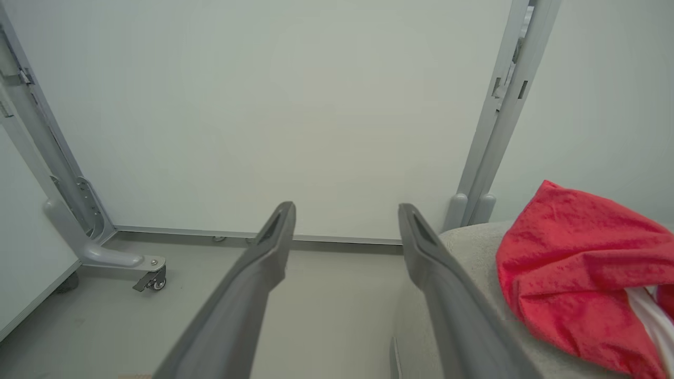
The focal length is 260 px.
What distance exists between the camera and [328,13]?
45.6 cm

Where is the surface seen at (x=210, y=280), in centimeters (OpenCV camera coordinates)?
(-33.6, 24.7, 67.9)

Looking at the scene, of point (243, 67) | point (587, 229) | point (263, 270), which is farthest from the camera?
point (243, 67)

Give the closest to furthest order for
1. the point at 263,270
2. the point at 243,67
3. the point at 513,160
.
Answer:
1. the point at 263,270
2. the point at 243,67
3. the point at 513,160

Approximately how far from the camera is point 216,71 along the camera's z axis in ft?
1.68

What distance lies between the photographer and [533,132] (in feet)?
1.80

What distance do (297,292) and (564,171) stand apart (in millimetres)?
711

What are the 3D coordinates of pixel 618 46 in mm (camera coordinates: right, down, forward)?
(539, -272, 455)

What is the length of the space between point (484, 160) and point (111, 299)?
969mm

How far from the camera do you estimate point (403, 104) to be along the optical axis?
1.750 ft

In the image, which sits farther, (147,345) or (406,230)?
(147,345)

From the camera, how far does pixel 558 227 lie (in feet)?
0.77

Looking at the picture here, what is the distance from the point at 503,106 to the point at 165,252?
3.165ft

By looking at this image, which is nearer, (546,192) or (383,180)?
(546,192)

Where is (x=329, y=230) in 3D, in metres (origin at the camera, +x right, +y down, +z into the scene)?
(-0.019, 0.118, 0.712)

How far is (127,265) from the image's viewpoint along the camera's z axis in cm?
61.7

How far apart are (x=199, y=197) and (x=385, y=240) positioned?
51.1 cm

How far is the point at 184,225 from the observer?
28.44 inches

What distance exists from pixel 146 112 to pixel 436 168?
66.8cm

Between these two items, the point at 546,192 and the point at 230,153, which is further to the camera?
the point at 230,153

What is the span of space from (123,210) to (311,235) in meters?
0.53

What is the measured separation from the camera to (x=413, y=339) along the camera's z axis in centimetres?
34.7

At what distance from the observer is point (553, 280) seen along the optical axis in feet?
0.68
